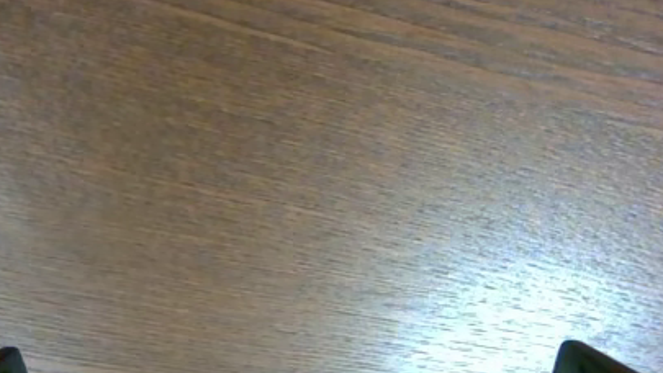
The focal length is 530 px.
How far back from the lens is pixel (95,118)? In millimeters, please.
The depth is 162mm.
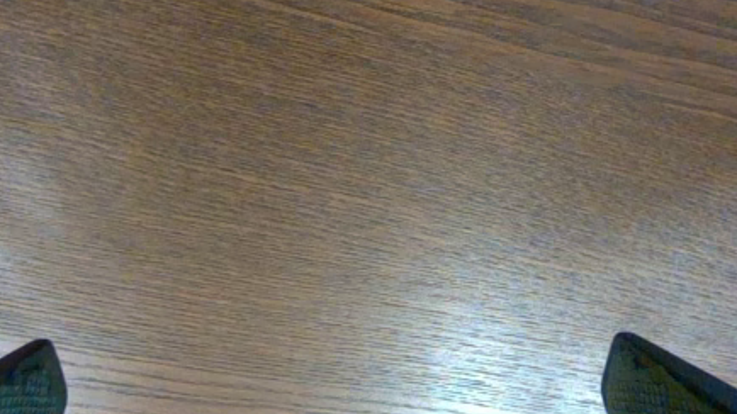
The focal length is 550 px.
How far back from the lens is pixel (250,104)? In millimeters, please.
The depth is 162mm.
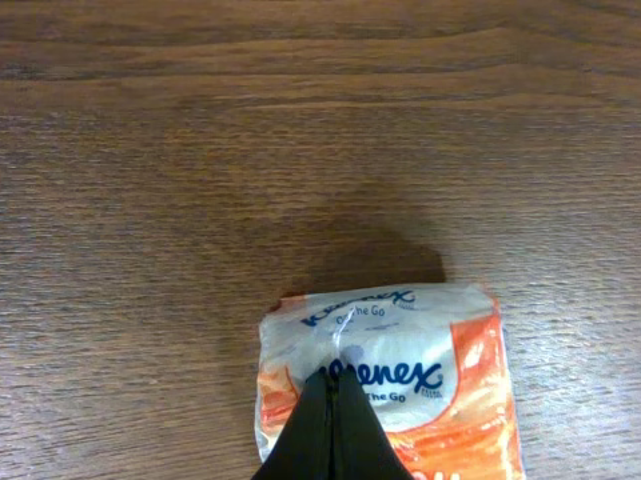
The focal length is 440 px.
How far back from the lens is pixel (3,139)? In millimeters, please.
The depth is 91mm.
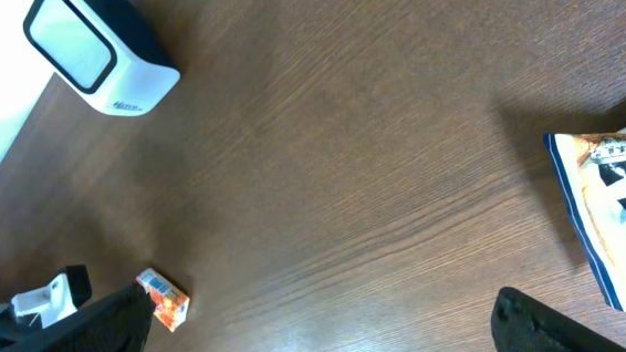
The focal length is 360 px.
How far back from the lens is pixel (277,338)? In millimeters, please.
The depth is 433mm.
